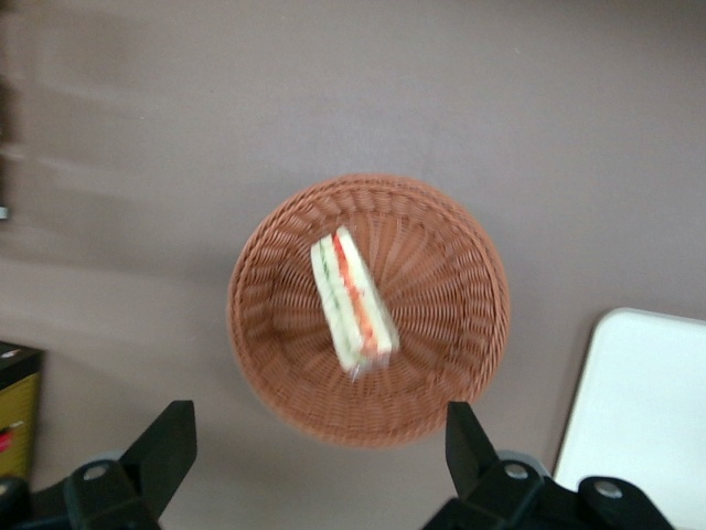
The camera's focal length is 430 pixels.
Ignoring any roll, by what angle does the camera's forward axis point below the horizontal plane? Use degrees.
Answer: 82°
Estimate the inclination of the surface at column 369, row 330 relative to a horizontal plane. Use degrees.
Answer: 39°
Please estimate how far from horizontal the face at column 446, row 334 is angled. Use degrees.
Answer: 2°
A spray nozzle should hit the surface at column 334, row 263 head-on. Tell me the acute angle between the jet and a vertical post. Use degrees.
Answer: 51°
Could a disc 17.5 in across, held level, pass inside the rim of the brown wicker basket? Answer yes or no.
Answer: no
